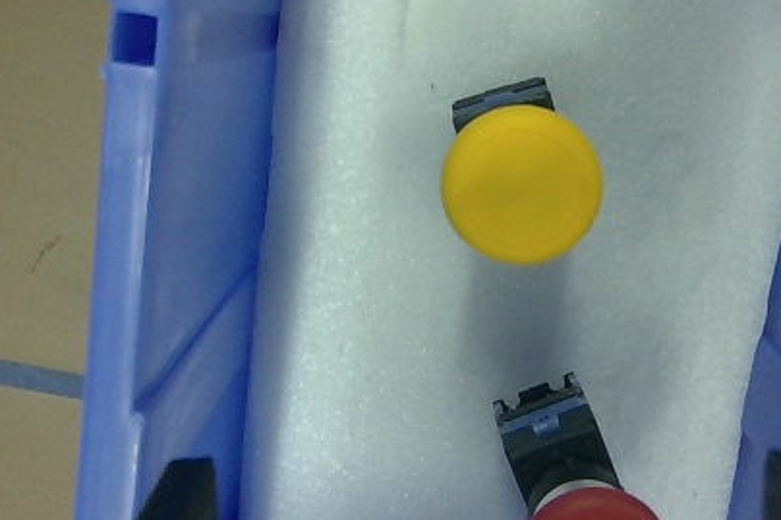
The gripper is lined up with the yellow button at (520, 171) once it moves 1 cm to the right and 5 cm up.
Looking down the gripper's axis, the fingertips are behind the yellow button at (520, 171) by 5 cm.
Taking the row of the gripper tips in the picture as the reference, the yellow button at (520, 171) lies above it.
